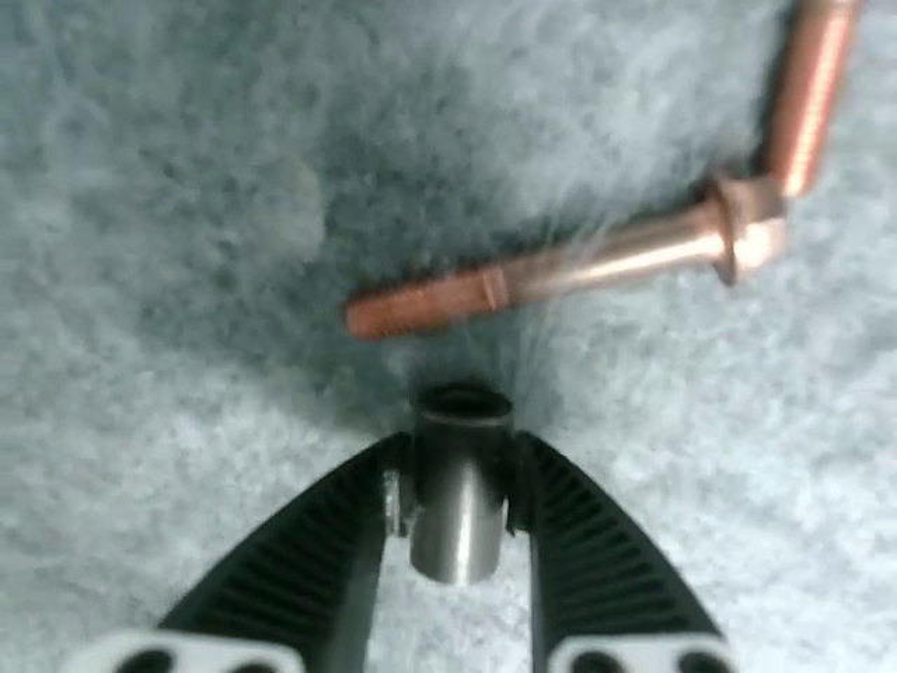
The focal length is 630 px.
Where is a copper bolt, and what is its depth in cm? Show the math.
Location: (733, 230)
Edges: (421, 330), (783, 212)
Span in the image = √((783 - 421)² + (330 - 212)²) = 381 px
Actual span ≈ 6.3 cm
Depth = focal length · actual span / span in the image = 630 · 6.3 / 381 = 10.4 cm
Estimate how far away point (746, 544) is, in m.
0.127
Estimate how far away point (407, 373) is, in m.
0.119
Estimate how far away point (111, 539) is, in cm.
13.0
